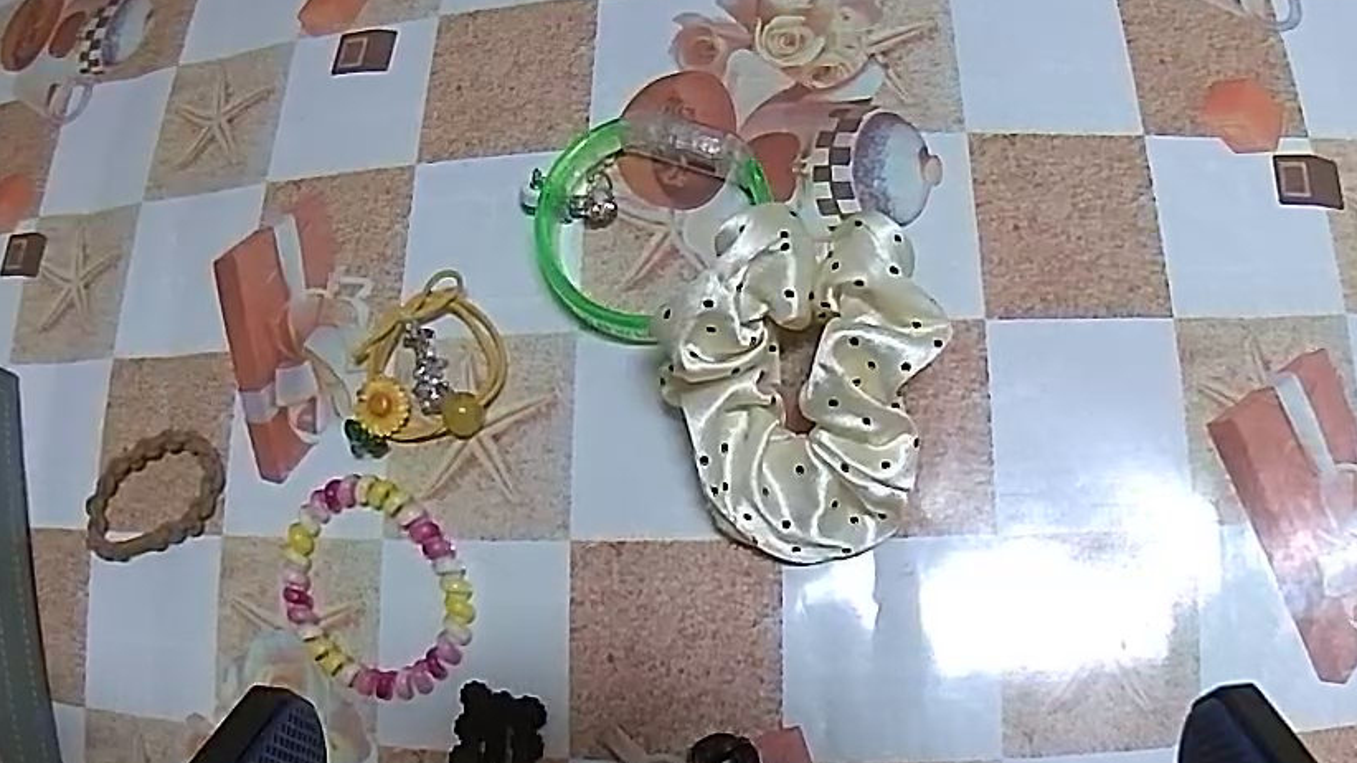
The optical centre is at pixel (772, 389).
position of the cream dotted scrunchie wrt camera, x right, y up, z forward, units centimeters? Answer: (1.9, -2.4, 28.6)
